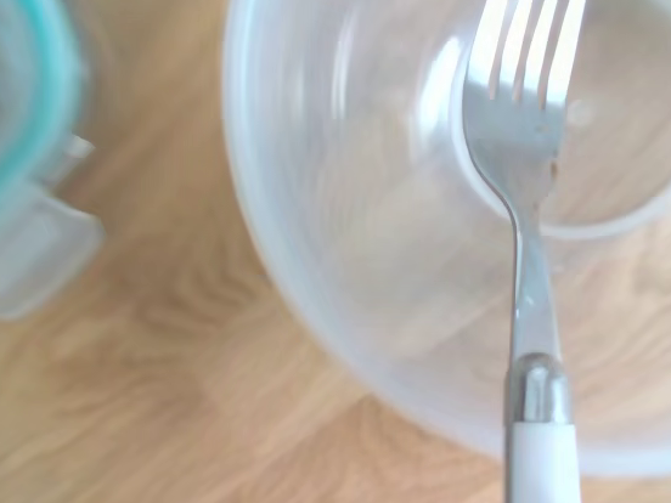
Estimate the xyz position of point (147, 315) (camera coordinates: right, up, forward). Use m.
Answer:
(-0.075, -0.026, 0.295)

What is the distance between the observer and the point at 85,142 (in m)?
0.28

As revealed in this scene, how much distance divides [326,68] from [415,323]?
0.10m

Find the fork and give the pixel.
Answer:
(525, 220)

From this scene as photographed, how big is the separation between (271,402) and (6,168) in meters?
0.13

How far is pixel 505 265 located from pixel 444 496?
0.09 m

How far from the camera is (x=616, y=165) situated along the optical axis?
25.5cm

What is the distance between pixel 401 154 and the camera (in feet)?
0.88

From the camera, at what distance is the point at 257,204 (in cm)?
27.7

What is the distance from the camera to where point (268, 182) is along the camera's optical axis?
0.901 ft

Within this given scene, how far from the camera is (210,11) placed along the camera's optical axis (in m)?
0.27

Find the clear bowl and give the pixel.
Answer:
(366, 267)

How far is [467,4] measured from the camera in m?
0.25

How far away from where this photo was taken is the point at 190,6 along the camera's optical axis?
0.27 meters

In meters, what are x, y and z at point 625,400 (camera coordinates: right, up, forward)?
(0.106, -0.055, 0.265)

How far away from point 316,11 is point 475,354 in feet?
0.45
